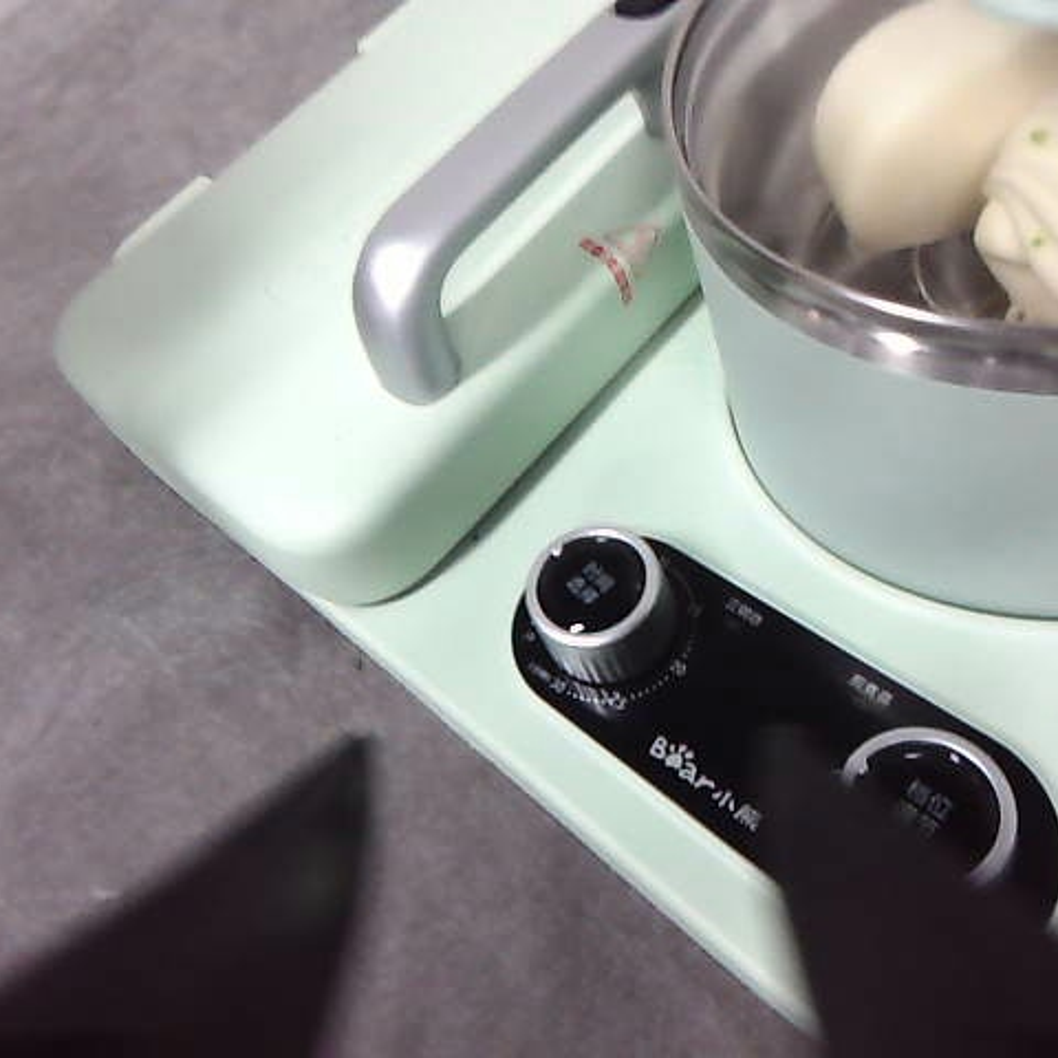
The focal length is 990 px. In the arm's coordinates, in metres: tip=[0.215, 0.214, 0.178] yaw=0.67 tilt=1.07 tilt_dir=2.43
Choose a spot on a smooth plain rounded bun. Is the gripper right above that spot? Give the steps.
Smooth plain rounded bun: pixel (929, 113)
Going straight down, the gripper lands at: (728, 980)
Gap right in the image ≈ 0.073 m
Gap up in the image ≈ 0.152 m
Image right, in the arm's axes = (cos(yaw), sin(yaw)) = (cos(0.67), sin(0.67)) = (0.784, 0.621)
Image up, in the arm's axes = (-sin(yaw), cos(yaw)) = (-0.621, 0.784)
Move = gap right × image right + gap up × image up = 0.073 × (0.784, 0.621) + 0.152 × (-0.621, 0.784) = (-0.037, 0.165) m
New position = tip + move = (0.215, 0.214) + (-0.037, 0.165) = (0.178, 0.379) m
Length of the move = √((-0.037)² + 0.165²) = 0.169 m
Lined up (within 0.02 m)? 0.169 ≥ 0.02, so no
